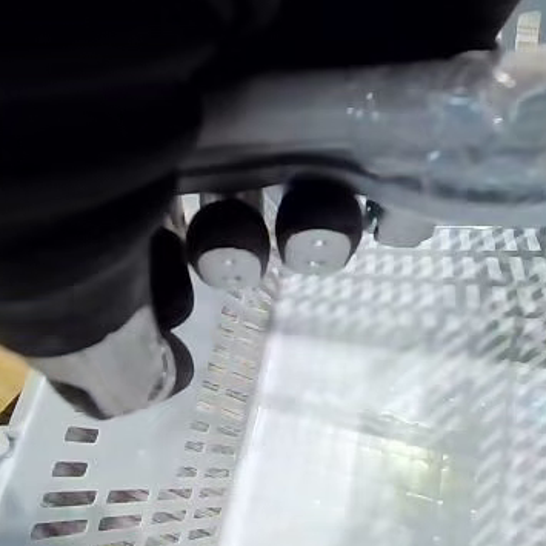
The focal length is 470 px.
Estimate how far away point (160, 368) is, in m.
0.091
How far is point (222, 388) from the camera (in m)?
0.331
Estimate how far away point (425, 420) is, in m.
0.315
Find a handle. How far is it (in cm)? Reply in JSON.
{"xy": [523, 123], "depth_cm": 6.5}
